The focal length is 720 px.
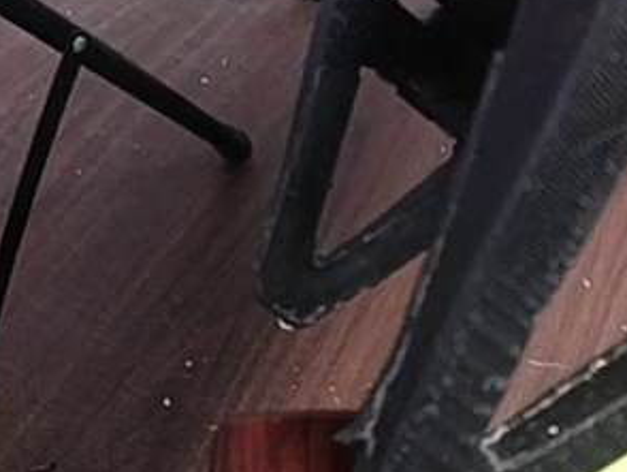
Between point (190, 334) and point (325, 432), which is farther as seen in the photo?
point (190, 334)

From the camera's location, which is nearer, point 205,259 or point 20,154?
point 205,259

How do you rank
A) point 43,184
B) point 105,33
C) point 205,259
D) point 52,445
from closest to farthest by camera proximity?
1. point 52,445
2. point 205,259
3. point 43,184
4. point 105,33

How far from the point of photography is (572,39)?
6.0 cm

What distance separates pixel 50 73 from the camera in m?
0.471

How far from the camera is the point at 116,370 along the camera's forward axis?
0.324 metres

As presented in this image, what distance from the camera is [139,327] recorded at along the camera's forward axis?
0.339 metres

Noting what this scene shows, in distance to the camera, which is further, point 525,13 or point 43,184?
point 43,184

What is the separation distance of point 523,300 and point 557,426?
0.069ft

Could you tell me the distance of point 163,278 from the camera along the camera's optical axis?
0.358 m

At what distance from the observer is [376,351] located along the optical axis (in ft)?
1.087

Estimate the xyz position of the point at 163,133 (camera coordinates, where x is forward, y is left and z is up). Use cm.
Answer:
(42.9, 9.1, 6.2)

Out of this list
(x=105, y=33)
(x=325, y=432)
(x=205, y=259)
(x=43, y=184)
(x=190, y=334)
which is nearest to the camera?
(x=325, y=432)

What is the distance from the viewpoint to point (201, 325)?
0.341 metres

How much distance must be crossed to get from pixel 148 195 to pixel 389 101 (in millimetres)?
162

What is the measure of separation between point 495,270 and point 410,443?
0.86 inches

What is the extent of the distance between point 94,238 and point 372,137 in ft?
0.563

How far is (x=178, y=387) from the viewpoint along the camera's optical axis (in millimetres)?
319

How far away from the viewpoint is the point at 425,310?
75mm

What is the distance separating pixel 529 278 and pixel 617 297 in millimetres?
315

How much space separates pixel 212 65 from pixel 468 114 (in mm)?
340

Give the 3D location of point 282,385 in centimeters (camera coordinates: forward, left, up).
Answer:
(32.0, 1.4, -6.7)

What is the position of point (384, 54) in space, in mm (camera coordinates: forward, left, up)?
(154, -15, 40)
